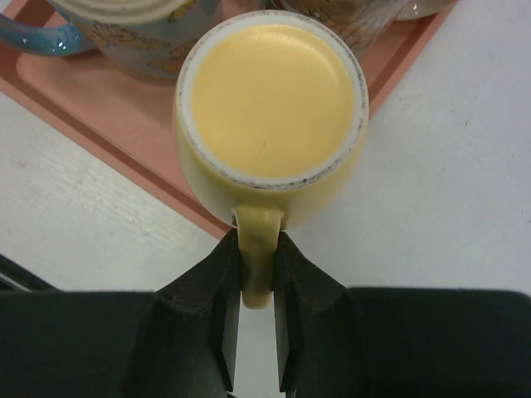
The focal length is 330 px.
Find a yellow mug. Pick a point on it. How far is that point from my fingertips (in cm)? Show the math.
Where the fingertips would meet: at (257, 239), depth ~ 14.9 cm
Yellow mug: at (260, 206), depth ~ 10.2 cm
Ahead = object depth - fingertip depth = 10.2 - 14.9 = -4.7 cm
Right of the fingertips ~ 0.2 cm
Down from the fingertips ~ -1.6 cm
Straight-line distance = sqrt(ahead**2 + right**2 + down**2) = sqrt((-4.7)**2 + 0.2**2 + (-1.6)**2) = 5.0 cm
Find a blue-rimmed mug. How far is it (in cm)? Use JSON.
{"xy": [146, 36], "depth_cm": 14.8}
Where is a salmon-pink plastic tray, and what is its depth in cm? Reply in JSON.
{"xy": [114, 115], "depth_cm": 23.8}
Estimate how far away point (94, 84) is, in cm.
23.4
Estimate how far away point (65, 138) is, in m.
0.25
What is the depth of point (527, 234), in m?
0.30
